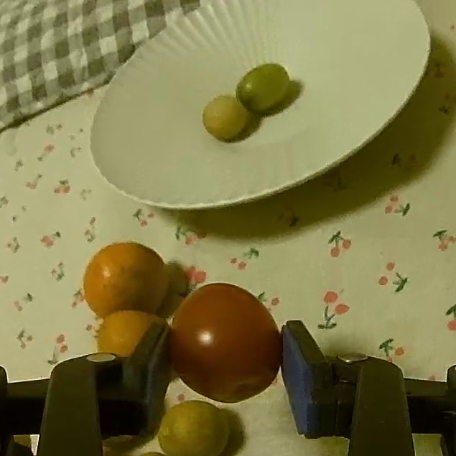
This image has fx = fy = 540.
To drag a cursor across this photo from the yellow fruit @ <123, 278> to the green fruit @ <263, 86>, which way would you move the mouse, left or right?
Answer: Right.
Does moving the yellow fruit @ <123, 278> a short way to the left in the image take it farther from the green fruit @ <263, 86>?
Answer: Yes.
